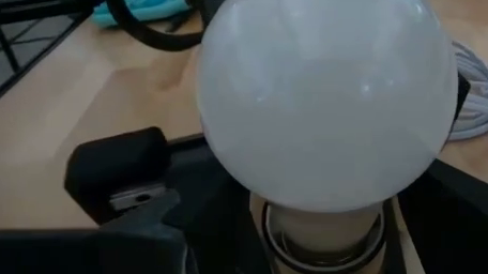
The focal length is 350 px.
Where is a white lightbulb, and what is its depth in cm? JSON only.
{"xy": [328, 76], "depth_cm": 6.2}
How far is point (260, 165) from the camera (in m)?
0.066
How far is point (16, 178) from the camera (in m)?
0.261
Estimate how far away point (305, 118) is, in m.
0.062
